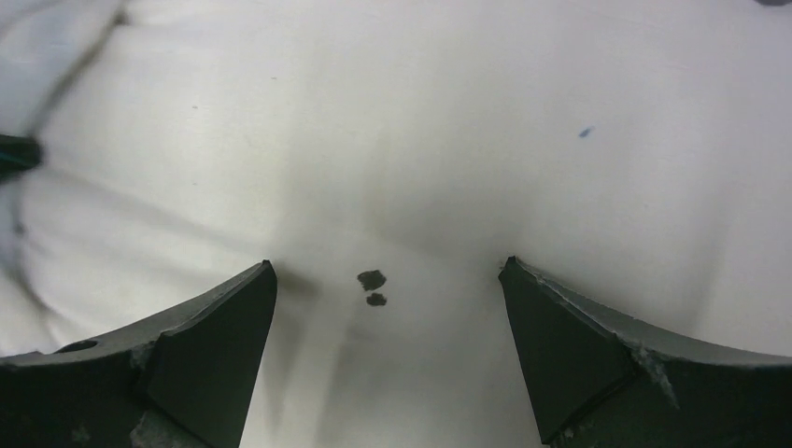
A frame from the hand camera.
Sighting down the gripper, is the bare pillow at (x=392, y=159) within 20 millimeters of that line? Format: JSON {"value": false}
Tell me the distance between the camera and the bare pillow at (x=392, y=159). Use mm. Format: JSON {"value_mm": 140}
